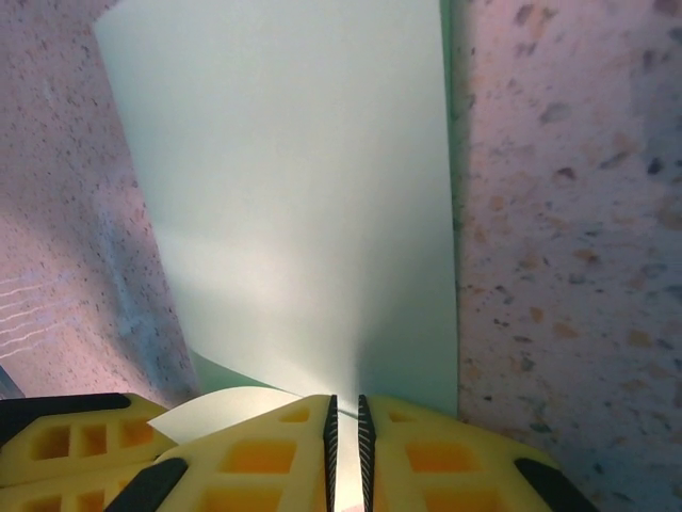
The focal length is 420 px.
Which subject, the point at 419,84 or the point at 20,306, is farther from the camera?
the point at 20,306

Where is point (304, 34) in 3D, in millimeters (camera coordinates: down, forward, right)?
(-42, 78, -7)

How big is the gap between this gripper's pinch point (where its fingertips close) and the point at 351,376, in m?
0.009

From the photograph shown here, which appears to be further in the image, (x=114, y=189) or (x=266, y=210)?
(x=114, y=189)

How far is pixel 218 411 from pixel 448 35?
0.12 m

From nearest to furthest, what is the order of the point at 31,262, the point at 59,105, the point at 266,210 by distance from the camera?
1. the point at 266,210
2. the point at 59,105
3. the point at 31,262

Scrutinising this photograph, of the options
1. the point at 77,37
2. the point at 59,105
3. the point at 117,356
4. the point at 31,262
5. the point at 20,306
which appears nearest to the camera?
the point at 77,37

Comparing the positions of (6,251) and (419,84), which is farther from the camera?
(6,251)

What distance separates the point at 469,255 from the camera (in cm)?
7.0

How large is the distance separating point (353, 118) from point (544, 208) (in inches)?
1.43

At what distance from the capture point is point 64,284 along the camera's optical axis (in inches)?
8.83

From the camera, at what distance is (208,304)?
12.9cm

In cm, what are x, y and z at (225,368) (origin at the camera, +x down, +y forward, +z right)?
(3.5, 13.4, -3.8)

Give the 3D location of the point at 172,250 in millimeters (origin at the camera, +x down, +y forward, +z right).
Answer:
(-3, 135, -55)

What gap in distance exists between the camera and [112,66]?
126mm

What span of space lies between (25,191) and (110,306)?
0.09m

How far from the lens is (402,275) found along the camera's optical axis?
0.259 feet

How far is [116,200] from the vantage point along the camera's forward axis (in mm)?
151

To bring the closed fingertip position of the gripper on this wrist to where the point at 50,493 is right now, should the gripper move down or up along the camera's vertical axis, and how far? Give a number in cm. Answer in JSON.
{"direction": "down", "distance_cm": 2.8}

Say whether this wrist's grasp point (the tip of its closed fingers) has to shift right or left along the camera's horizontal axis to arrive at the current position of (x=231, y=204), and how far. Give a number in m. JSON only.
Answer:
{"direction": "left", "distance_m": 0.030}

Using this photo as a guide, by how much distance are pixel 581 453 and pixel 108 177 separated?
161 mm

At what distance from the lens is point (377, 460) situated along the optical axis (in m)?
0.06

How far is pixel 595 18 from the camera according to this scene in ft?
0.17

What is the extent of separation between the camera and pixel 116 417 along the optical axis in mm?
136

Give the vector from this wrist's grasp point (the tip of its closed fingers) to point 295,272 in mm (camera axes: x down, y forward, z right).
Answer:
(-32, 5, -12)

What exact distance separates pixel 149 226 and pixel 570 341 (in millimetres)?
128
